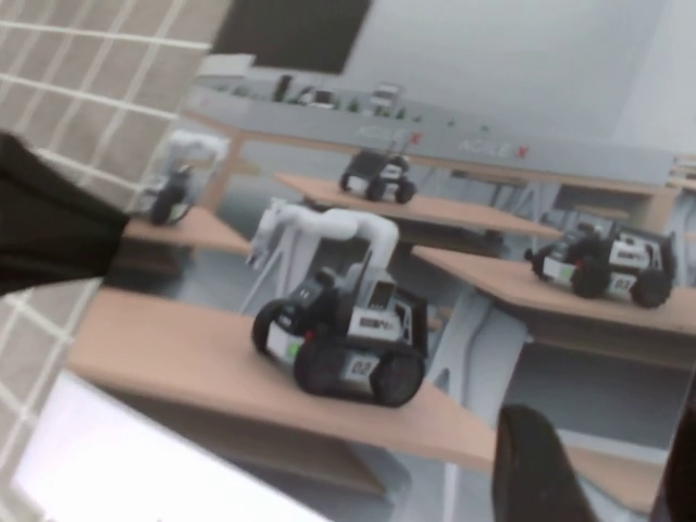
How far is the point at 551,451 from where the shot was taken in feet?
0.317

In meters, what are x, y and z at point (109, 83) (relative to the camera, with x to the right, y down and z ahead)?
(-0.121, -0.099, 0.340)

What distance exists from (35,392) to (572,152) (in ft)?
0.794

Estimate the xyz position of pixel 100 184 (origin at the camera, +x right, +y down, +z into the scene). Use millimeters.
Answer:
(-119, -44, 322)

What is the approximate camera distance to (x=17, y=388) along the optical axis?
11.70 inches

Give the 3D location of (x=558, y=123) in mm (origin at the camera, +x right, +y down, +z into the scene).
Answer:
(55, -40, 173)

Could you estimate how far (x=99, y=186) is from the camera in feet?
1.056

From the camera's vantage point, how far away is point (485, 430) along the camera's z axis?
16.1cm

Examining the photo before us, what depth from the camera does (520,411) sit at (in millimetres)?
112

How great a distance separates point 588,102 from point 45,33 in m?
0.337

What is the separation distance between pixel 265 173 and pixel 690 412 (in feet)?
0.483

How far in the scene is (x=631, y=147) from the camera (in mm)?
162

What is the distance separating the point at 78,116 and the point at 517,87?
0.251m

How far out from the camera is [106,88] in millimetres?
341

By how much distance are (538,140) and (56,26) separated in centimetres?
32.1

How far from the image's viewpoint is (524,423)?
0.106 meters

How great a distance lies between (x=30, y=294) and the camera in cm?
31.2
